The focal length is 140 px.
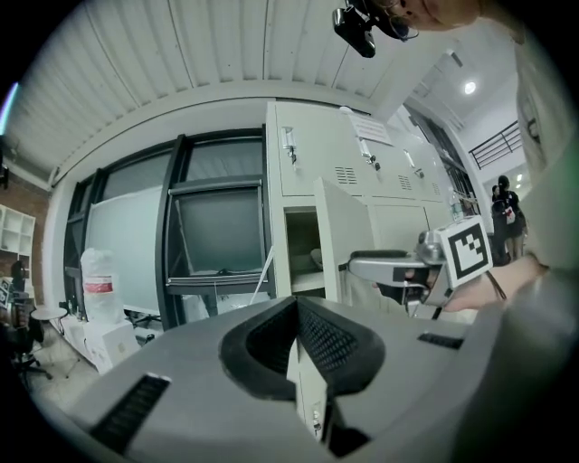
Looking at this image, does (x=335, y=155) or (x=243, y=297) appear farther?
(x=243, y=297)

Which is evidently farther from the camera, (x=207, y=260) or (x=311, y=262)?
(x=207, y=260)

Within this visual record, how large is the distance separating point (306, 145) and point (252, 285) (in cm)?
94.5

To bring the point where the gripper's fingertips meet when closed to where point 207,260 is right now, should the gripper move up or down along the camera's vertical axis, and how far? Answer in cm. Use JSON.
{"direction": "down", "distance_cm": 20.9}

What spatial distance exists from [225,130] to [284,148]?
135.7 cm

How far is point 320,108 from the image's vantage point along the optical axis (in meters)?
0.459

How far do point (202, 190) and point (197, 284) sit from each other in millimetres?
783

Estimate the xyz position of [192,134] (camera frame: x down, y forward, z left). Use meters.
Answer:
(-1.084, 1.131, 1.099)

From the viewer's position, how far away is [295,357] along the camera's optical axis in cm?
28.0

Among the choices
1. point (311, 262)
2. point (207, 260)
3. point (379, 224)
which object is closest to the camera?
point (379, 224)

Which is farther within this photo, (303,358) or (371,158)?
(371,158)

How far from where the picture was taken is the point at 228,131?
1211 millimetres

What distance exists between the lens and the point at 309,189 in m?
0.374

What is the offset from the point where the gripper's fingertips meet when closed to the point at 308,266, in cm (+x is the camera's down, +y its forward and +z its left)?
(12.5, 57.1, -8.3)

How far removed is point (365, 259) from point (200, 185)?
1.291 metres

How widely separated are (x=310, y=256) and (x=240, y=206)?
80.2cm

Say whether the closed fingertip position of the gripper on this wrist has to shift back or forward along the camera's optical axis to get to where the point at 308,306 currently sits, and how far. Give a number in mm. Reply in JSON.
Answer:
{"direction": "back", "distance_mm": 17}

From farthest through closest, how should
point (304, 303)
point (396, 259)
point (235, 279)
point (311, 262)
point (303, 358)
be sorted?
point (235, 279) → point (311, 262) → point (303, 358) → point (396, 259) → point (304, 303)

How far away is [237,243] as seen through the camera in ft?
3.705

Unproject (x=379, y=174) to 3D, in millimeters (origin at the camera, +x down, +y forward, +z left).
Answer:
(-206, 427, -322)

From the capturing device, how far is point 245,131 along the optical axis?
1.250 m

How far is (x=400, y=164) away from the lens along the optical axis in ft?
1.525

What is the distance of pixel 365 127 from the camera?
0.476m

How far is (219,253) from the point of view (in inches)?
43.57

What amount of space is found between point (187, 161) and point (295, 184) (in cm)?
155.4

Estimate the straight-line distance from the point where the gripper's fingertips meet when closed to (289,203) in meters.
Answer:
0.280

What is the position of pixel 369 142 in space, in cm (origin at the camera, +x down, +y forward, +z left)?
(-36.7, 45.8, -32.2)
